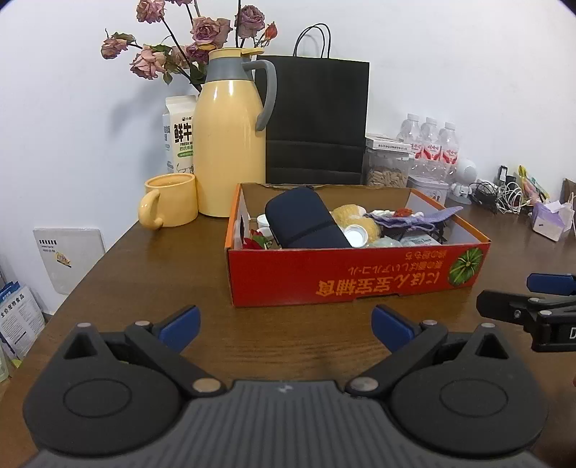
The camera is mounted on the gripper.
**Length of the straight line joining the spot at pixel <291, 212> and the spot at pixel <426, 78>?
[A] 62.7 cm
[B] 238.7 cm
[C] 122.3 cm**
[A] 62.7 cm

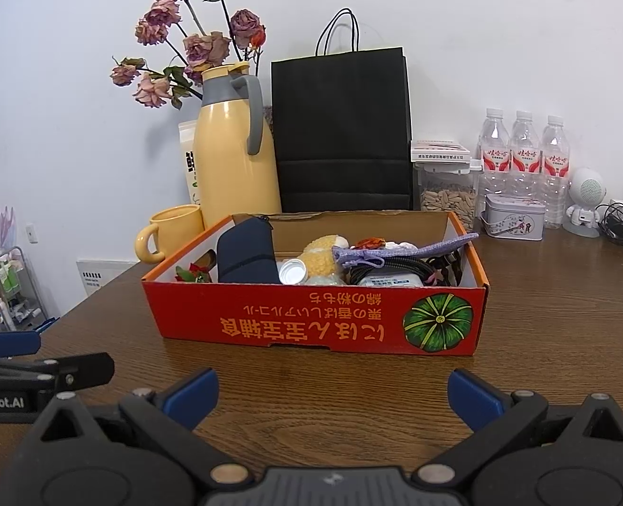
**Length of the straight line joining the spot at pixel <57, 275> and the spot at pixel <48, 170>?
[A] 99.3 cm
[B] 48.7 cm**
[B] 48.7 cm

